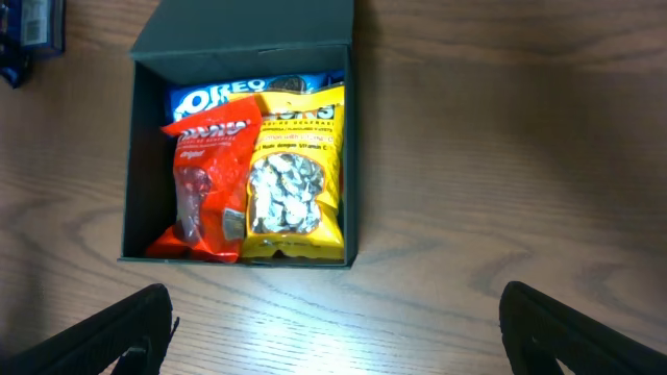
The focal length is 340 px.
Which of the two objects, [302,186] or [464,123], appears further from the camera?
[464,123]

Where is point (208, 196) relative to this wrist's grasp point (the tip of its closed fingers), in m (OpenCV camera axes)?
(-0.104, -0.026, 0.195)

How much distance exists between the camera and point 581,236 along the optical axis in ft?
1.02

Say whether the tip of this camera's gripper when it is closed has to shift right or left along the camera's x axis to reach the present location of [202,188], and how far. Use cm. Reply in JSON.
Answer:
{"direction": "left", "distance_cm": 11.0}

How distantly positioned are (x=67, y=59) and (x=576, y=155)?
0.57 m

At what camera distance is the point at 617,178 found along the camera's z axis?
0.31 m

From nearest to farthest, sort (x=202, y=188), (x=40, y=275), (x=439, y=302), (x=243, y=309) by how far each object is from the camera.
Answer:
1. (x=202, y=188)
2. (x=439, y=302)
3. (x=243, y=309)
4. (x=40, y=275)

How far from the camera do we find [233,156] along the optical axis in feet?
0.98

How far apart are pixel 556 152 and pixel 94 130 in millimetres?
498

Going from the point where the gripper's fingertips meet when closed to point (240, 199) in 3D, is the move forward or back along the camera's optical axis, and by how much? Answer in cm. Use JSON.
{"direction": "forward", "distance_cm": 20.8}

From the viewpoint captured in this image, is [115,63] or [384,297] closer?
[384,297]

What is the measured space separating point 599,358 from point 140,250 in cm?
33.4

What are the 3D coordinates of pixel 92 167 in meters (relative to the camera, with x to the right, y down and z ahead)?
(-0.276, -0.022, 0.388)

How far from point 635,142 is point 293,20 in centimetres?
33.2

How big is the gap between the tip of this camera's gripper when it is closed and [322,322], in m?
0.26

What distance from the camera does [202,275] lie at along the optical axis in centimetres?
35.8

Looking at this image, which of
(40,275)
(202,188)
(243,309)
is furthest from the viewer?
(40,275)

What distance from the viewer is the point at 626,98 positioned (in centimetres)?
31.5

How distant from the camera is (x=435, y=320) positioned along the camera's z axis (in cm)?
32.1

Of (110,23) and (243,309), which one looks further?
(110,23)

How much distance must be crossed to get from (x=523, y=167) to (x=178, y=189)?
0.33 meters

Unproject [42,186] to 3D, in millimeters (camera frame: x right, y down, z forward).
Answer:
(-340, 1, 395)

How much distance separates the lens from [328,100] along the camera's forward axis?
0.30 m

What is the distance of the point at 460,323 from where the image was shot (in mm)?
318

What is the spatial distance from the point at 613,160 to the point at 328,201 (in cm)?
26.8

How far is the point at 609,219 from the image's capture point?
1.010 ft

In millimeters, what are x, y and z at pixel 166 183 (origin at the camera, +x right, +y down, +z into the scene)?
(-167, -2, 343)
